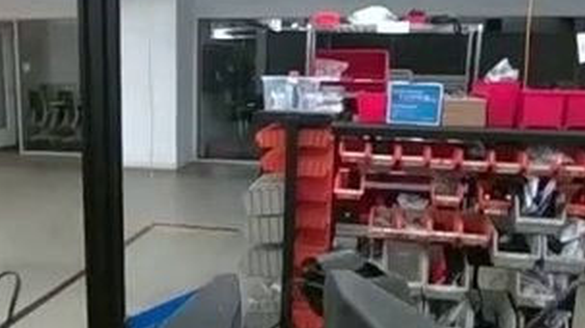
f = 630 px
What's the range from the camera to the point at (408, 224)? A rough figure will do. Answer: 235 cm
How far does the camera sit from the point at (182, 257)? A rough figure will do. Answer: 452 cm
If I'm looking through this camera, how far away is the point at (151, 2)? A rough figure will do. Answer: 603 cm
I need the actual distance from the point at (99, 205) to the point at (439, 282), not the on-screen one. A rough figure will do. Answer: 184 cm
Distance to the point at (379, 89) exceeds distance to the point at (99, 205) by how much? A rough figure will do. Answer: 176 cm
